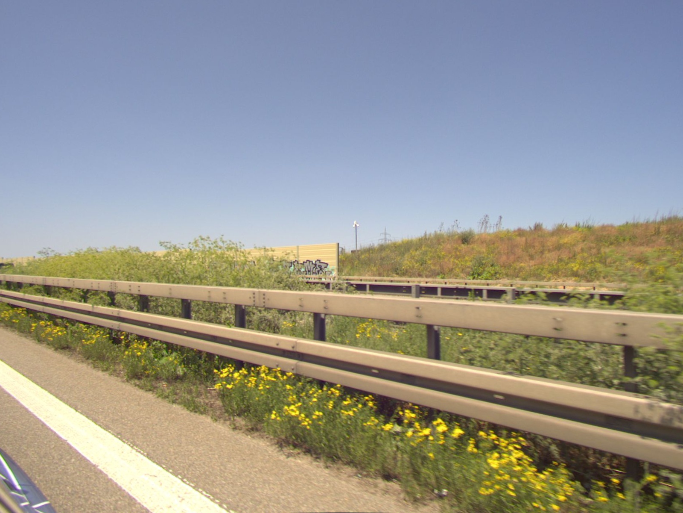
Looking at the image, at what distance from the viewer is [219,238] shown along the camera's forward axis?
23.5 ft

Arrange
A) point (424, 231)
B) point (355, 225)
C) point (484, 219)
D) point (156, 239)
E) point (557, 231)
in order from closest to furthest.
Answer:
point (156, 239) → point (557, 231) → point (484, 219) → point (424, 231) → point (355, 225)

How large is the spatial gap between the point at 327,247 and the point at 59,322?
89.5 feet

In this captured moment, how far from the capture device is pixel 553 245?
30507 mm

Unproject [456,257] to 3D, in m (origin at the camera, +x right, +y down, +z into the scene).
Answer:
(9.07, 0.04, 33.54)

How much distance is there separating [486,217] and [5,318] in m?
34.9

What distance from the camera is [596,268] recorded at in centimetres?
2546

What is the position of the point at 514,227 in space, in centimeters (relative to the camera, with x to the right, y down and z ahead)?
(1424, -230, 3495)

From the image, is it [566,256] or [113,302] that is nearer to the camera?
[113,302]

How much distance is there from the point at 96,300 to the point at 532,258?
28576 millimetres

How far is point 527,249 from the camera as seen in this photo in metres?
31.3

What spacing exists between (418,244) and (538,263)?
12.1 meters

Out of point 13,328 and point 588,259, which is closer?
point 13,328

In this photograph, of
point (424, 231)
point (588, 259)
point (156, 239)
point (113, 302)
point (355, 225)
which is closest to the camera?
point (156, 239)

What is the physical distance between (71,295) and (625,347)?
9.16 meters

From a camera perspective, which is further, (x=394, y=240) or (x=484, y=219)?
(x=394, y=240)

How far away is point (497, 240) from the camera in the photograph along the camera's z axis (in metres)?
34.1

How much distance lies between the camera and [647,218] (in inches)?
1253

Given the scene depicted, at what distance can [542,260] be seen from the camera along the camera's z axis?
2849 cm

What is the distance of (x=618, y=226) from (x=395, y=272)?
53.2 ft

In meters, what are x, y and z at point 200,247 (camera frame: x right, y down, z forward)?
(-2.52, -0.16, 7.64)

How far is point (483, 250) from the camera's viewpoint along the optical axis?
32.9 m

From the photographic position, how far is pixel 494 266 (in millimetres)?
30012
